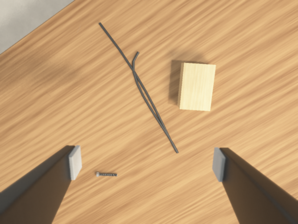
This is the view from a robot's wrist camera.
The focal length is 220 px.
How far are the bolt at (x=105, y=174) and point (x=168, y=104) from each other?
About 0.170 m apart.
Not the pixel distance, the real one: how far is point (x=228, y=83) from the block at (x=196, y=86)?
It's about 0.068 m.
please estimate depth for the block at (x=196, y=86)
Maybe 0.343 m.
How much distance lies between point (x=204, y=50) and point (x=153, y=201), point to point?
They're about 0.287 m apart.
Camera-to-bolt at (x=105, y=174) range?
The bolt at (x=105, y=174) sits about 0.401 m away.
Estimate the distance that separates point (x=288, y=133) and point (x=15, y=141).
That's roughly 0.485 m.
Checking: how far is point (x=108, y=217) from my camera right now?
I'd estimate 0.426 m.
